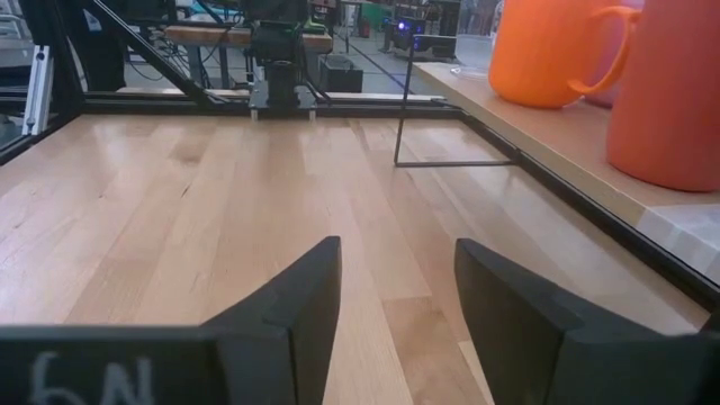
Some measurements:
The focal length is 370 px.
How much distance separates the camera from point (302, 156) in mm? The camera is 543 millimeters from point (302, 156).
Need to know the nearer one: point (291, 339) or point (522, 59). Point (291, 339) sits closer.
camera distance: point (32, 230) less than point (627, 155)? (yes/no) no
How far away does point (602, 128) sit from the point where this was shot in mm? The depth is 271 millimeters.
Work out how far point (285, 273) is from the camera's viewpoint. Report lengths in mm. It's roughly 79 millimeters from the lens.
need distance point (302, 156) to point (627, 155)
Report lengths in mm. Around 421 millimeters.
